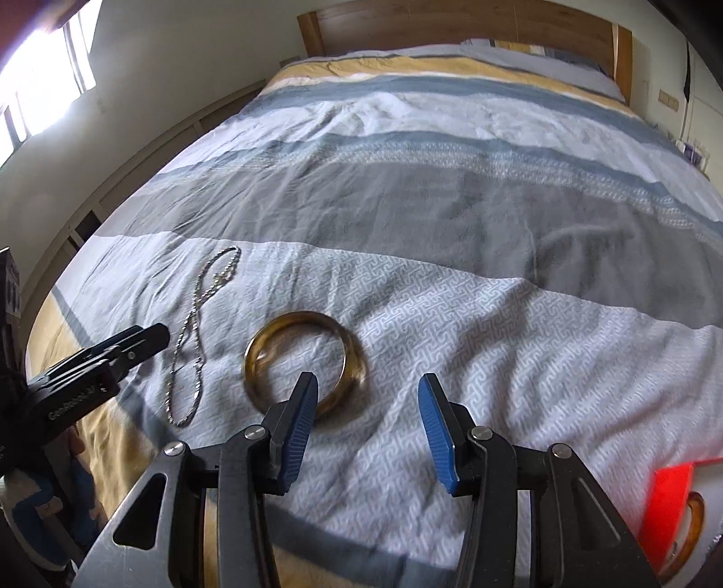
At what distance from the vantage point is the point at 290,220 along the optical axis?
255 mm

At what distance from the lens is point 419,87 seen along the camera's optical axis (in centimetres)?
57.4

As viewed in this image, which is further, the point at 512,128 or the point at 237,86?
the point at 237,86

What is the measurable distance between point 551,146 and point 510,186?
0.546ft

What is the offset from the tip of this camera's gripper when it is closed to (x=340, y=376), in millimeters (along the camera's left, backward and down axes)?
(17, -30, 3)

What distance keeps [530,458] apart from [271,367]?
0.153 meters

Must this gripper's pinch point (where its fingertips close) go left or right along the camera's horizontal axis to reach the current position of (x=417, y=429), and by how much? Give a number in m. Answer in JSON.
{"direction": "right", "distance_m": 0.026}

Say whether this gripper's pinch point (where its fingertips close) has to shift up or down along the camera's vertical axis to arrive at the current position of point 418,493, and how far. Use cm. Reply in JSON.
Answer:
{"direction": "down", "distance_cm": 5.8}

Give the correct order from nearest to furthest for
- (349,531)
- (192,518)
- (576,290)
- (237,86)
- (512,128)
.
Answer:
(192,518) → (349,531) → (576,290) → (512,128) → (237,86)

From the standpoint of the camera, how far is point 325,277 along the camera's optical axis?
0.203 metres

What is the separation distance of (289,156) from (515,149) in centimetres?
32.6

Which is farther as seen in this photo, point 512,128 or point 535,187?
point 512,128

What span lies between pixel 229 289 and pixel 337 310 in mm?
103

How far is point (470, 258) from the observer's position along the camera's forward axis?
0.193 metres

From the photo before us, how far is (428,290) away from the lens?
0.602ft

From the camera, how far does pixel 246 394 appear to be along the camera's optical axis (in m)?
0.161

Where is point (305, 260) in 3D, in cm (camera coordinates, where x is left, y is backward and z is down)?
(4.9, -21.6, -3.8)

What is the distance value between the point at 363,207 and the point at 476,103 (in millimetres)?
450

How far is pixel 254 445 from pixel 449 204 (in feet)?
0.774

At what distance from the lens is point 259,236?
0.251 metres

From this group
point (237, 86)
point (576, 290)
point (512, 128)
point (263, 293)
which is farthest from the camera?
point (237, 86)

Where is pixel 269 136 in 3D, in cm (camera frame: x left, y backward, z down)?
(21.1, -48.7, -36.8)

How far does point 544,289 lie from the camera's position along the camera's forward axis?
0.543ft

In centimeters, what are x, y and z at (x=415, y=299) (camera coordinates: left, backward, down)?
(-3.2, -18.1, -0.6)

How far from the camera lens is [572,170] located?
0.242m

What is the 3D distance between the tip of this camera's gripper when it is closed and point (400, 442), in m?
0.039

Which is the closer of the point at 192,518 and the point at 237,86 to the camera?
the point at 192,518
